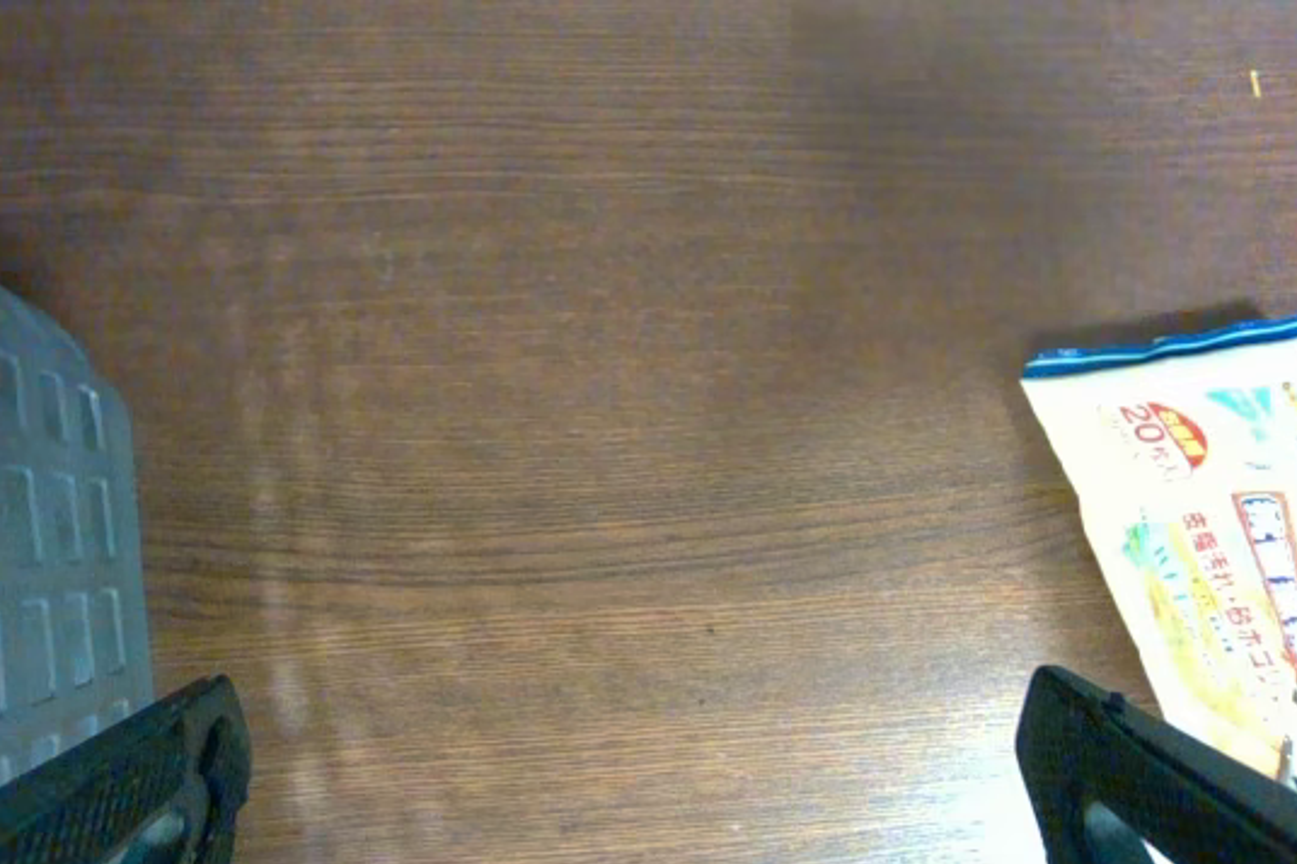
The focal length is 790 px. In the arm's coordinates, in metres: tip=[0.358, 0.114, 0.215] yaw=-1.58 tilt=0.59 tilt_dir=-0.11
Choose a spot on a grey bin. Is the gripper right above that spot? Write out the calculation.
Grey bin: pixel (3, 615)
Going straight down, the gripper lands at: (599, 594)
Offset right in the picture ≈ -0.166 m
Offset up in the picture ≈ -0.001 m
Picture right, in the arm's axes = (cos(yaw), sin(yaw)) = (cos(-1.58), sin(-1.58)) = (-0.009, -1.000)
Picture up, in the arm's axes = (-sin(yaw), cos(yaw)) = (1.000, -0.009)
Move = offset right × picture right + offset up × picture up = -0.166 × (-0.009, -1.000) + (-0.001) × (1.000, -0.009) = (0.000, 0.166) m
Target = tip + move = (0.358, 0.114) + (0.000, 0.166) = (0.358, 0.280) m
Distance to move = √(0.000² + 0.166²) = 0.166 m
Lined up (within 0.02 m)? 0.166 ≥ 0.02, so no
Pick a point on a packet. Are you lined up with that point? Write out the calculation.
Packet: pixel (1182, 419)
Going straight down, the gripper lands at: (599, 594)
Offset right in the picture ≈ 0.237 m
Offset up in the picture ≈ 0.072 m
Picture right, in the arm's axes = (cos(yaw), sin(yaw)) = (cos(-1.58), sin(-1.58)) = (-0.009, -1.000)
Picture up, in the arm's axes = (-sin(yaw), cos(yaw)) = (1.000, -0.009)
Move = offset right × picture right + offset up × picture up = 0.237 × (-0.009, -1.000) + 0.072 × (1.000, -0.009) = (0.070, -0.238) m
Target = tip + move = (0.358, 0.114) + (0.070, -0.238) = (0.428, -0.124) m
Distance to move = √(0.070² + (-0.238)²) = 0.248 m
Lined up (within 0.02 m)? 0.248 ≥ 0.02, so no
